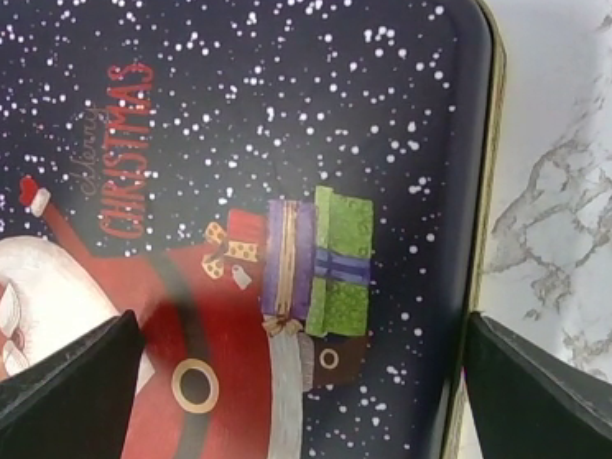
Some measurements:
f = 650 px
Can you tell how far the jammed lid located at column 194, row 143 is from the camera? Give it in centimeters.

14.3 cm

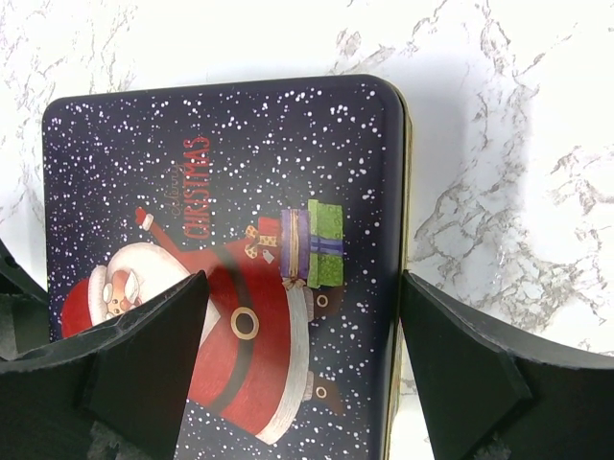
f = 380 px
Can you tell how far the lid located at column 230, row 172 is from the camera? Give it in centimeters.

14.4 cm

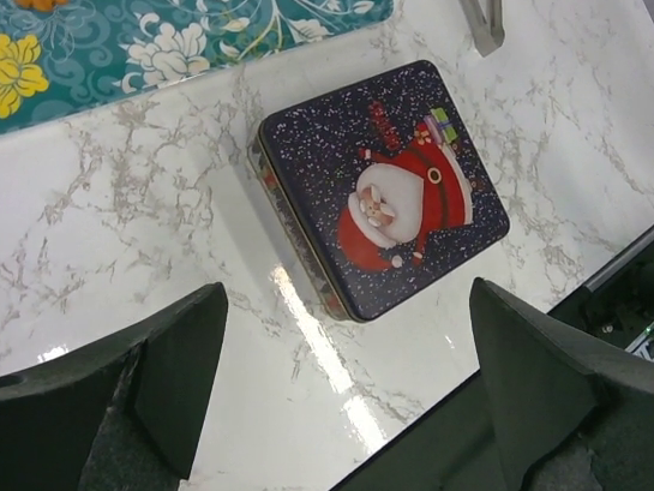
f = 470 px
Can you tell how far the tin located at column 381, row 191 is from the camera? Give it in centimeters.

36.0 cm

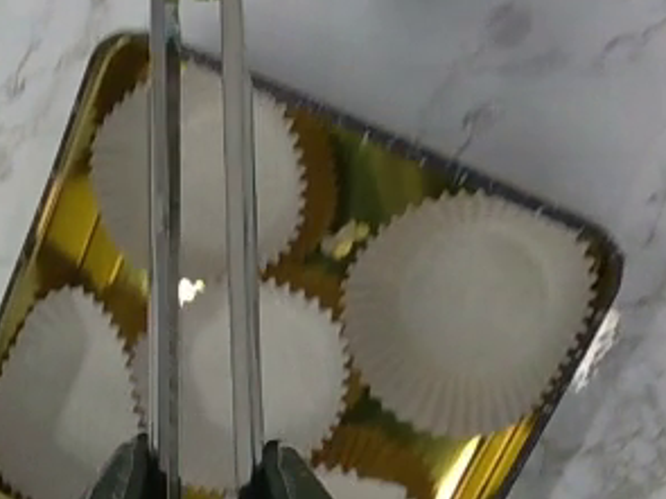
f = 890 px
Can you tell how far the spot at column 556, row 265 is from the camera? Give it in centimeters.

27.1 cm

